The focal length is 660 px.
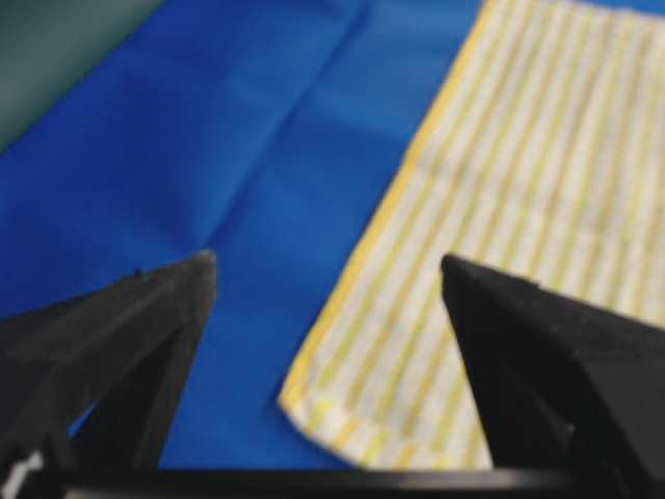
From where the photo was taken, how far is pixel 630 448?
87mm

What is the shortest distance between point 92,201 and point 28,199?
3.5 cm

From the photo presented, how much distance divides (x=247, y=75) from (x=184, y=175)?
0.295ft

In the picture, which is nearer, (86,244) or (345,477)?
(345,477)

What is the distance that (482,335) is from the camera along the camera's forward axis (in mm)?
139

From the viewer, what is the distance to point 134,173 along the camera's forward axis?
362 millimetres

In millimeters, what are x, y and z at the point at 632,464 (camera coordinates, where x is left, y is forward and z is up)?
(-40, 85, -28)

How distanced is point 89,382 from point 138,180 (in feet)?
0.913

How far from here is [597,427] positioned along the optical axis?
9.0 centimetres

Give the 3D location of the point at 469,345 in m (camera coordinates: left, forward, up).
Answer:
(-0.032, 0.144, -0.022)

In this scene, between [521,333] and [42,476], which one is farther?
[521,333]

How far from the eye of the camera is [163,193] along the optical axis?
35.5 centimetres

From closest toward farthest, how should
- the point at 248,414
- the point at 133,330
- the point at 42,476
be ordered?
the point at 42,476 → the point at 133,330 → the point at 248,414

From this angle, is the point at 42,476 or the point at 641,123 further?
the point at 641,123

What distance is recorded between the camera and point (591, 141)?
388mm

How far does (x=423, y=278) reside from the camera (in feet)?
1.072

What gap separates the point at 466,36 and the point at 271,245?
220mm

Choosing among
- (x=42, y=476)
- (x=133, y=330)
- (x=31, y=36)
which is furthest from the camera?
(x=31, y=36)

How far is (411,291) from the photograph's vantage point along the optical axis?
322 millimetres

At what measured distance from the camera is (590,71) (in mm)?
430

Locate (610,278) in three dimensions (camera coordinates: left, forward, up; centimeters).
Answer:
(-14.3, 32.5, -1.6)

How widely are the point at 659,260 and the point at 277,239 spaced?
0.192 m

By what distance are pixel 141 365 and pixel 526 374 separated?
0.076 metres
